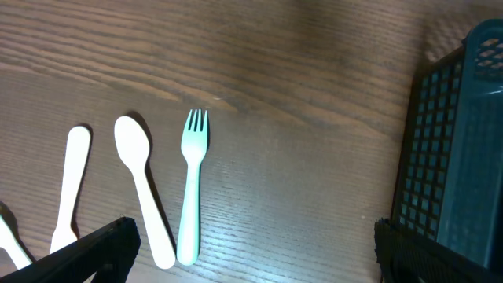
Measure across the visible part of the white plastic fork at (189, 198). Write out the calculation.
Physical span ≈ 15.9 cm
Edges: (185, 264), (196, 110)
Span in the image = sqrt((196 - 185)^2 + (264 - 110)^2) = 154 px
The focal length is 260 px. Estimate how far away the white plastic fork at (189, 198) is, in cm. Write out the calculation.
Distance from the camera = focal length * physical span / span in the image = 260 * 15.9 / 154 = 26.8 cm
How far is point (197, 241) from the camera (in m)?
0.262
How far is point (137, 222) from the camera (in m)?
0.267
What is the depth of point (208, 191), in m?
0.266
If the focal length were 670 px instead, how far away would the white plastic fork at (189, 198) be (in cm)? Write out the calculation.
Distance from the camera = focal length * physical span / span in the image = 670 * 15.9 / 154 = 69.2 cm
